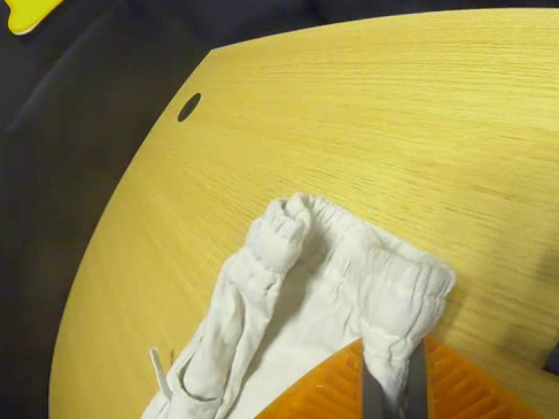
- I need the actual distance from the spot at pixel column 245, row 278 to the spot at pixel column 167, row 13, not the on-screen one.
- Around 23.4 inches.
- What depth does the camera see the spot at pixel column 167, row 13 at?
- Around 21.7 inches.
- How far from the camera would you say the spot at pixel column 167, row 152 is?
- Around 20.4 inches.
